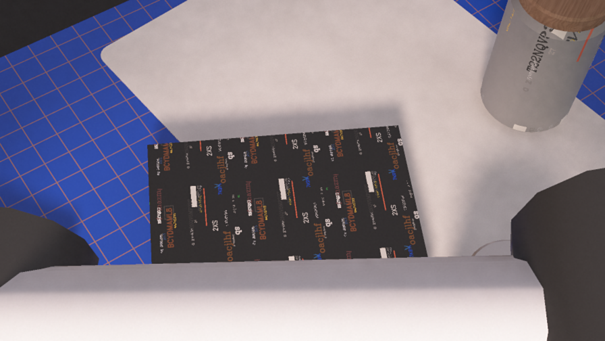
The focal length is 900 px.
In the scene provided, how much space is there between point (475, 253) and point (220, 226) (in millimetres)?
200

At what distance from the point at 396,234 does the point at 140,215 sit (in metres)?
0.21

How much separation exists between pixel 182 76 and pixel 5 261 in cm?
49.1

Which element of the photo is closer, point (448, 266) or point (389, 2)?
point (448, 266)

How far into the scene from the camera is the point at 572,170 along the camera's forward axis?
778 millimetres

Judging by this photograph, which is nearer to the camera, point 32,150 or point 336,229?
point 336,229

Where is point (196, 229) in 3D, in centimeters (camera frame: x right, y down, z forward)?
(-8.2, 4.5, 69.8)

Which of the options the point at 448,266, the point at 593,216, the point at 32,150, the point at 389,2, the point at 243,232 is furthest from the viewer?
the point at 389,2

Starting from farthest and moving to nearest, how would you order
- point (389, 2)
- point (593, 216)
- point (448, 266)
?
point (389, 2) > point (448, 266) > point (593, 216)

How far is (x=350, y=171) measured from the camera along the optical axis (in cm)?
73.3

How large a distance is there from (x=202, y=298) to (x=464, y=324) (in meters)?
0.09

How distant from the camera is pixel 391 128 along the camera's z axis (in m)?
0.76

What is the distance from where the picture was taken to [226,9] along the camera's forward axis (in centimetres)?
86.6

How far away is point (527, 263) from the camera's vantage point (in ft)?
0.86

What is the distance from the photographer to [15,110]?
791mm

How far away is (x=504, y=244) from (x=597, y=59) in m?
0.31

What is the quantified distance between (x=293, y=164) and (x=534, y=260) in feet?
1.58

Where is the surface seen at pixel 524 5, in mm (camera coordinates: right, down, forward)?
(172, -127, 697)

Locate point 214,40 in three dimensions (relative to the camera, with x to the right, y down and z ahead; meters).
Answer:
(-0.082, -0.122, 0.844)

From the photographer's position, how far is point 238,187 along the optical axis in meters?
0.72

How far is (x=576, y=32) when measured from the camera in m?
0.69

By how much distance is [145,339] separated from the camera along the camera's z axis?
29.6cm

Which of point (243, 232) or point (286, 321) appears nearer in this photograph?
point (286, 321)
